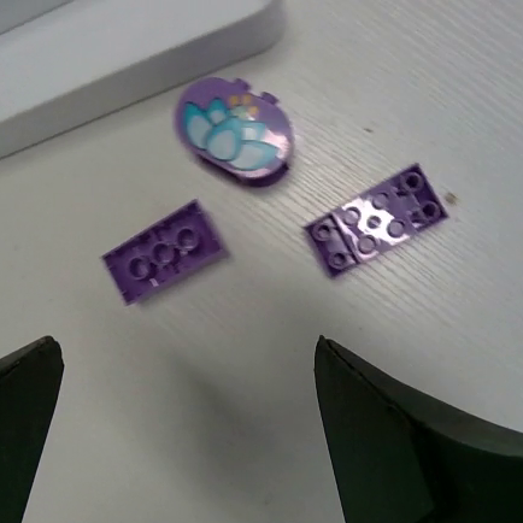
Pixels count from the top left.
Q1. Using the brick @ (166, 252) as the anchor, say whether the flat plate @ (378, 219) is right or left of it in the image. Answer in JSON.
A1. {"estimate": "right"}

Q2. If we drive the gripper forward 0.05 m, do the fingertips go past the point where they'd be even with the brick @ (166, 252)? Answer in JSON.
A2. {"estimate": false}

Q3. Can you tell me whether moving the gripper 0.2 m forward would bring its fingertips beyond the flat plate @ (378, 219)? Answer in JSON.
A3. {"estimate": true}

